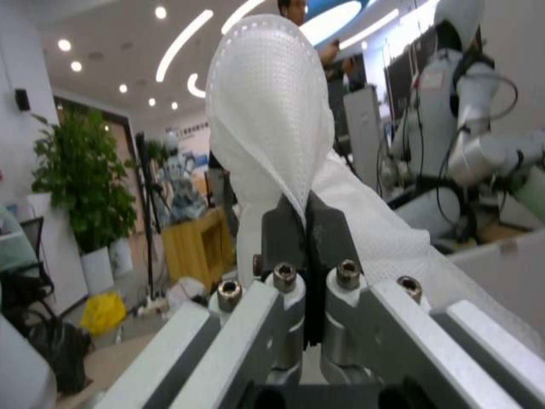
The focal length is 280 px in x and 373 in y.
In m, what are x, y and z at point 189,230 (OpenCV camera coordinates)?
(-0.742, 0.170, 2.444)

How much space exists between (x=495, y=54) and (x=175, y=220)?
2595 mm

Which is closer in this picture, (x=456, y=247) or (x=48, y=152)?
(x=456, y=247)

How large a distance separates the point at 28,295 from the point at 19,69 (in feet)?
7.374

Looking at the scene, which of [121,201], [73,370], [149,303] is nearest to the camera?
[73,370]

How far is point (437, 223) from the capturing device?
43.57 inches

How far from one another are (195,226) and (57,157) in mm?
1835

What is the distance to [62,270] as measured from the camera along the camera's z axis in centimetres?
277.3

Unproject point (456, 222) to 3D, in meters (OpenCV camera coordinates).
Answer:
(0.751, 0.055, 1.129)

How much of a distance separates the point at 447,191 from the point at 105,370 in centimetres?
198.0

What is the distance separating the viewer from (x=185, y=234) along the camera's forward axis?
2.459m

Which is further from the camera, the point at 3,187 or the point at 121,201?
the point at 121,201

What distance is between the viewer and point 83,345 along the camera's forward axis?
171.1cm

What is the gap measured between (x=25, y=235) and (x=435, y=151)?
2.585 metres

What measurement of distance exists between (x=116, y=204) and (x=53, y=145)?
82.1 cm

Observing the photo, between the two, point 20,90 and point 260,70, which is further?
point 20,90

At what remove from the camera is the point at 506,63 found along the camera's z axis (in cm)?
168.3

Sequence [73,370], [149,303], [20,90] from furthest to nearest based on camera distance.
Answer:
[20,90]
[149,303]
[73,370]

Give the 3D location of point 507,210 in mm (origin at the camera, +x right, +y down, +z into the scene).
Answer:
(1532, 29, 1803)

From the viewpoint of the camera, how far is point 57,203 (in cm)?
281.7

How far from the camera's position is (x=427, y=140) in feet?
3.788

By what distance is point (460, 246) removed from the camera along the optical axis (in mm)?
1186

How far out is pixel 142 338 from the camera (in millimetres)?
1907
